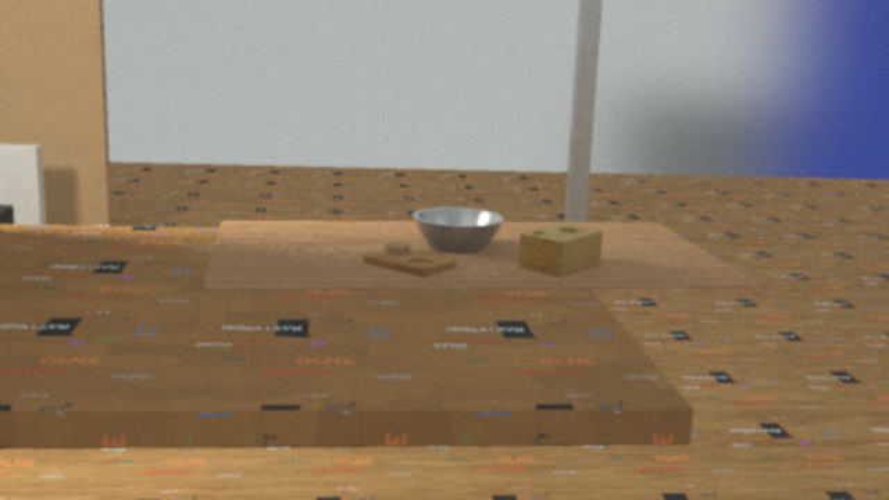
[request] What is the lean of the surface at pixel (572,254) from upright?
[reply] 0 degrees
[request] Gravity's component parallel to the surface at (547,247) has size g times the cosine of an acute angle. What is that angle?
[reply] 1 degree
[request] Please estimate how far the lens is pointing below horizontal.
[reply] 14 degrees
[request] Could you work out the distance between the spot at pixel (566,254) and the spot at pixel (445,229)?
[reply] 5 inches
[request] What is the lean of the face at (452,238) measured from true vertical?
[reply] 31 degrees
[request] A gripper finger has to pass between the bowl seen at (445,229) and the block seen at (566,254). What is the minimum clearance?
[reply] 2 inches
